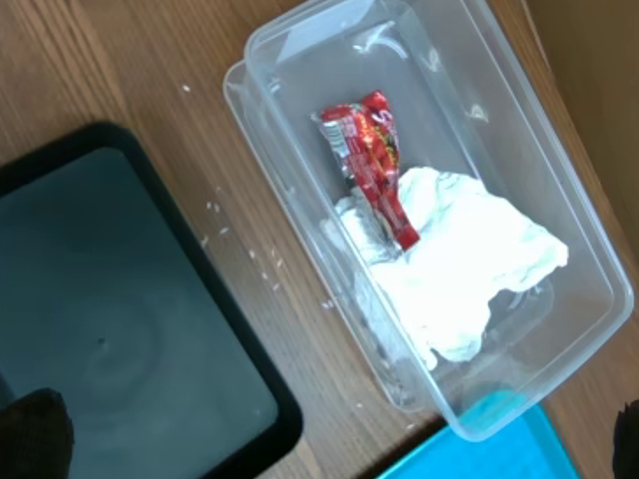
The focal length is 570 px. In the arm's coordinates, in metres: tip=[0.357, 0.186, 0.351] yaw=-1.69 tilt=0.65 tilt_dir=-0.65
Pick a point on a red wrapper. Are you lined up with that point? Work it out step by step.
Red wrapper: pixel (357, 123)
Where the gripper would land if lowered vertically: (174, 307)
Offset right in the image ≈ 0.138 m
Offset up in the image ≈ 0.149 m
Image right, in the arm's axes = (cos(yaw), sin(yaw)) = (cos(-1.69), sin(-1.69)) = (-0.119, -0.993)
Image up, in the arm's axes = (-sin(yaw), cos(yaw)) = (0.993, -0.119)
Move = offset right × image right + offset up × image up = 0.138 × (-0.119, -0.993) + 0.149 × (0.993, -0.119) = (0.132, -0.155) m
Goal = tip + move = (0.357, 0.186) + (0.132, -0.155) = (0.489, 0.031) m
Length of the move = √(0.132² + (-0.155)²) = 0.204 m
Lined up (within 0.02 m)? 0.204 ≥ 0.02, so no
